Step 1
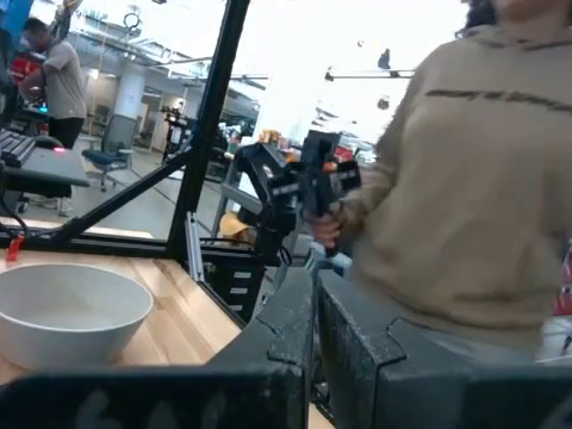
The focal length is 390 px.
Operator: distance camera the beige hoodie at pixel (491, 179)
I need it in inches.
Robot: 20.6
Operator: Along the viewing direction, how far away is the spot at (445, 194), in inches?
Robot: 22.2
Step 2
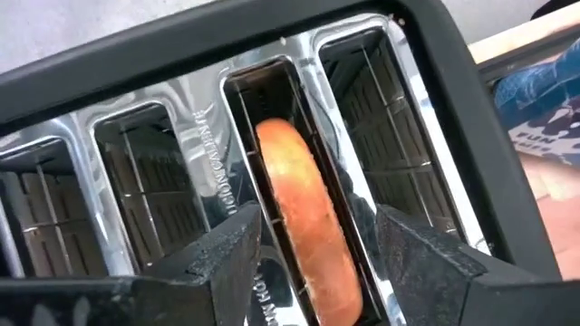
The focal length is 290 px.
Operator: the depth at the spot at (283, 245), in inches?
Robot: 4.7
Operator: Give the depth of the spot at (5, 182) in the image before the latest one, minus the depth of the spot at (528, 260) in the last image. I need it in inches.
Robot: 18.4
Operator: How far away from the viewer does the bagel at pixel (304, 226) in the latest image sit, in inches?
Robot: 4.6
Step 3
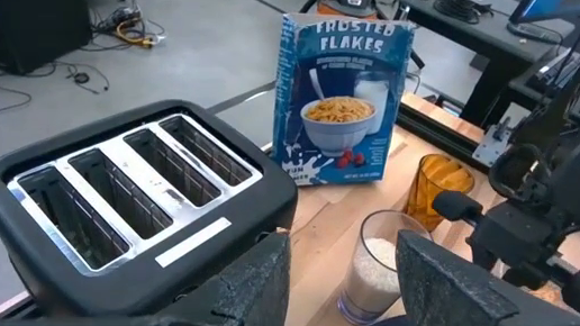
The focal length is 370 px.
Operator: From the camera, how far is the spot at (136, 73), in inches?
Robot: 94.7
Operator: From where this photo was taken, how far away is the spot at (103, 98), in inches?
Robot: 84.8
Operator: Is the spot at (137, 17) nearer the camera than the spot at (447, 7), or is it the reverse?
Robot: spot at (447, 7)
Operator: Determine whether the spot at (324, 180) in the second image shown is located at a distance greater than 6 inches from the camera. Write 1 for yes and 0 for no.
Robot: 0
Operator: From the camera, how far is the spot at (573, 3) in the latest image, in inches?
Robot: 37.7
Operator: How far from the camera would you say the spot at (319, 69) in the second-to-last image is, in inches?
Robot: 4.8
